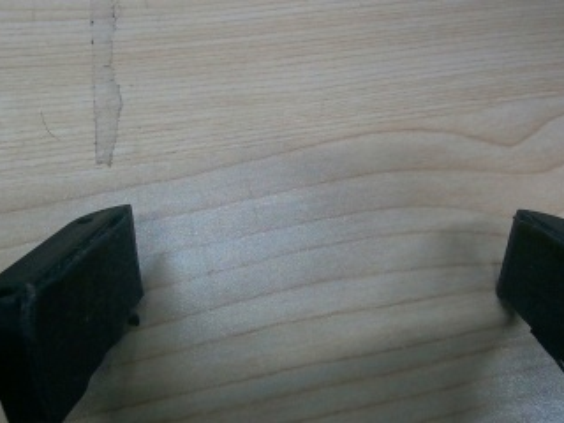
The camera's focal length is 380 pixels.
* **the spot at pixel x=245, y=104 depth value (centimeters):** 12.8
* **depth reading for the spot at pixel x=219, y=37 (centimeters):** 13.7
* **measured depth of the spot at pixel x=434, y=69 (centimeters):** 13.9
* **the spot at pixel x=557, y=76 camera depth (centimeters):** 13.9
* **the spot at pixel x=448, y=159 range from camera (centimeters):** 12.4
